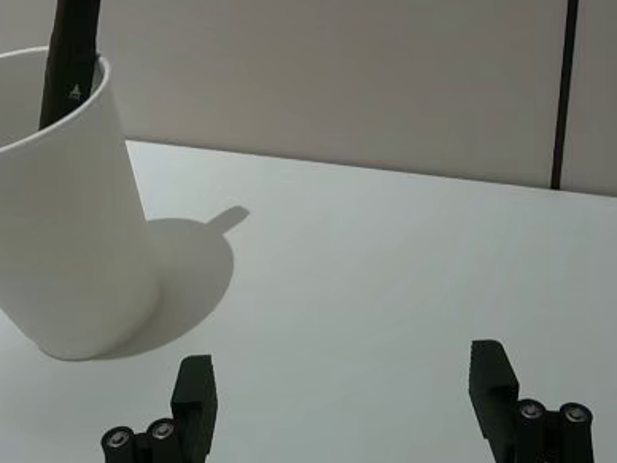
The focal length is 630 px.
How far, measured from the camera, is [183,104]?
395mm

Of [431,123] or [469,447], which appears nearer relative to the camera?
[469,447]

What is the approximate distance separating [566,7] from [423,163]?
116 millimetres

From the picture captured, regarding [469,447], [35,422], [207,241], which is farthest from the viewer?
[207,241]

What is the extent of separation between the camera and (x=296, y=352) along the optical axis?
0.261 m

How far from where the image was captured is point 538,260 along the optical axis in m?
0.268

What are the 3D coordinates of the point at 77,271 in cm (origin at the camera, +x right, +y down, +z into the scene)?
(-9.3, 1.6, 25.7)

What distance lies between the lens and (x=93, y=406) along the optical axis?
0.264 metres

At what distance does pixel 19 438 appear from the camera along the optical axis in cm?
26.1

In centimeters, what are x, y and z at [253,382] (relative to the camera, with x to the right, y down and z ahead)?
(-2.2, 6.0, 25.6)

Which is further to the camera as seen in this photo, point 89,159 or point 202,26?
point 202,26

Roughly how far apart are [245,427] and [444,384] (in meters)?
0.077

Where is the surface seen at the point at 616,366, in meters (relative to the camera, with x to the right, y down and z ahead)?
(0.114, 0.050, 0.230)

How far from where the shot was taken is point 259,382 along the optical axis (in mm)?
255

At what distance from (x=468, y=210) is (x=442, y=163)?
0.050 m

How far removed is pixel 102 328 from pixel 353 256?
4.56 inches

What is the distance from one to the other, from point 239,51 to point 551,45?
0.561 feet

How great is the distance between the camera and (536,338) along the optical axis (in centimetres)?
24.4

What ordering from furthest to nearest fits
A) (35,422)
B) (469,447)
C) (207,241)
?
1. (207,241)
2. (35,422)
3. (469,447)

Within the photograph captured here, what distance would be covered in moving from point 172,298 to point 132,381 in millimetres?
42

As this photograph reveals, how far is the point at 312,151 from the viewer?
14.62 inches

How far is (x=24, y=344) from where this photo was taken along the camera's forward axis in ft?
0.977

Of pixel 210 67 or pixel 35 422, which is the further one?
pixel 210 67
